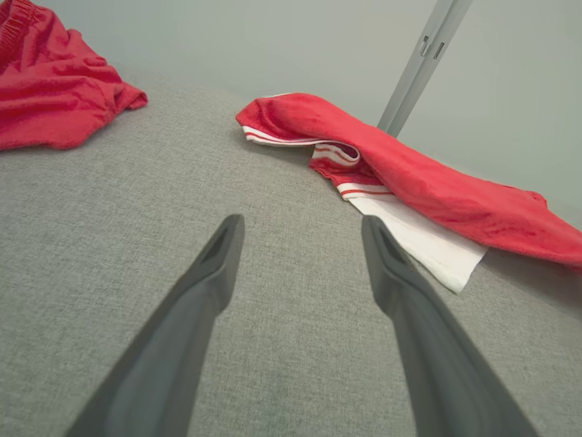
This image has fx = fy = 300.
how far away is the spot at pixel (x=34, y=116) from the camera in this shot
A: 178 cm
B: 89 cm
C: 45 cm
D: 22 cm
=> D
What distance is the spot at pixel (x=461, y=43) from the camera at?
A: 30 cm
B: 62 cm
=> B
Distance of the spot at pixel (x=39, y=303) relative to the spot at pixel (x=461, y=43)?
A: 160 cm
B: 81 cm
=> B
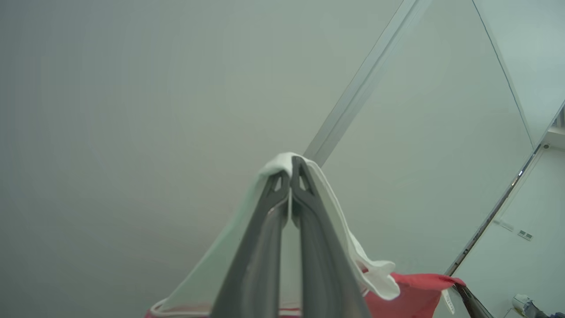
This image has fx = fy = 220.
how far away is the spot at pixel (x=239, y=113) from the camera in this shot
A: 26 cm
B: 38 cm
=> B
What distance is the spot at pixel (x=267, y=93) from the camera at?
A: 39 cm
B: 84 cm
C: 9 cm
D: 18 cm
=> A
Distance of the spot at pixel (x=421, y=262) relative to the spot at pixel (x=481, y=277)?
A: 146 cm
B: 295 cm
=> B
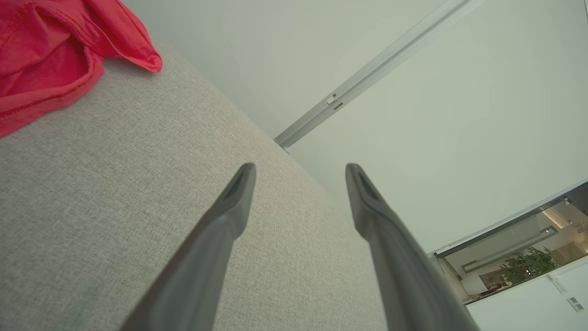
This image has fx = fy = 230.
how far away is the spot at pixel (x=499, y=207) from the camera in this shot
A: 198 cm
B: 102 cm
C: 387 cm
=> B
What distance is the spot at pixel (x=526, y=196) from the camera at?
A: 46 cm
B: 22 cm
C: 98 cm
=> C
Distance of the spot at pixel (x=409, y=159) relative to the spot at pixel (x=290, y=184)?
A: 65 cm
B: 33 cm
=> A
